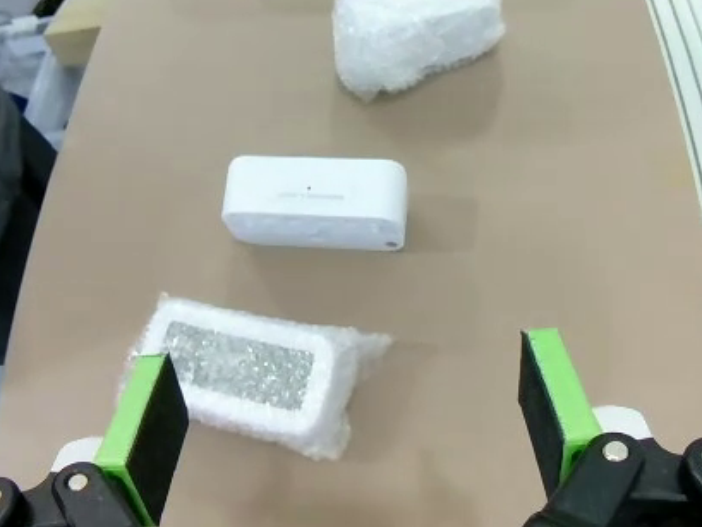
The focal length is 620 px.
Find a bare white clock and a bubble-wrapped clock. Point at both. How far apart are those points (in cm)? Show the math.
Bare white clock: pixel (316, 201), depth: about 44.1 cm
Bubble-wrapped clock: pixel (256, 369), depth: about 40.2 cm
Offset across the image: about 11.8 cm
Depth offset = 44.1 - 40.2 = 3.9 cm
Total distance = sqrt(offset across the image^2 + depth offset^2) = sqrt(11.8^2 + 3.9^2) = 12.4 cm
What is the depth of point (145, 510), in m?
0.108
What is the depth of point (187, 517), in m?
0.407
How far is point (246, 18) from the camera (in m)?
0.633
